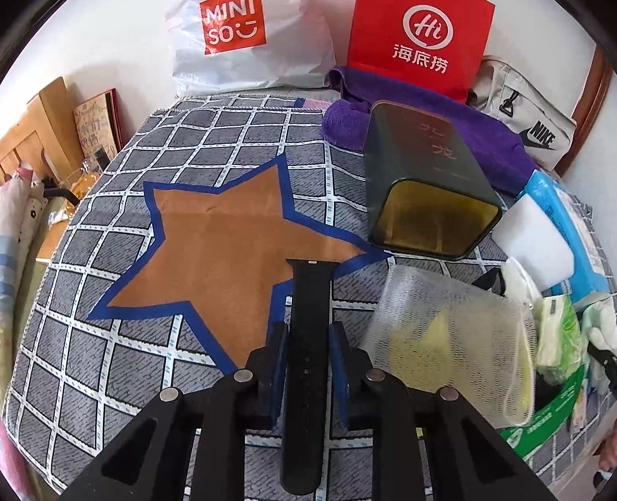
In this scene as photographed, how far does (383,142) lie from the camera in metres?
0.14

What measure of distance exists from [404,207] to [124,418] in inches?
7.89

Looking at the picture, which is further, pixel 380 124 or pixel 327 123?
pixel 327 123

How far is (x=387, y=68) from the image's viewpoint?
0.31 m

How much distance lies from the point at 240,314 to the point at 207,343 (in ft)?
0.08

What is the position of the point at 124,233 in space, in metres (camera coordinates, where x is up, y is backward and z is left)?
(0.016, -0.147, 0.139)

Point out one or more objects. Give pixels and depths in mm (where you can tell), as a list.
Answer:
- mesh pouch [451,345]
- black watch strap [309,309]: 123 mm
- dark tin [423,190]: 117 mm
- checked cloth [113,349]: 102 mm

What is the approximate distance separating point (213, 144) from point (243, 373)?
218 mm

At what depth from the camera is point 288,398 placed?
9.7 cm

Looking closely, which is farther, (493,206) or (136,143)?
(136,143)

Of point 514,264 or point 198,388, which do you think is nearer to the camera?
point 198,388

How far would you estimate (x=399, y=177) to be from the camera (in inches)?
4.57

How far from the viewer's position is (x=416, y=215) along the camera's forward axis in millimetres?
133

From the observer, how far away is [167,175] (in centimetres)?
18.5

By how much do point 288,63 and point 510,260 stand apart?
0.34 meters

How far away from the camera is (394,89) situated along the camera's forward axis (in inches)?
12.67

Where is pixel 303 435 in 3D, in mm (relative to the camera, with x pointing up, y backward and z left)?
(-84, -88, 2)

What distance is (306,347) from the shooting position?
0.11 m
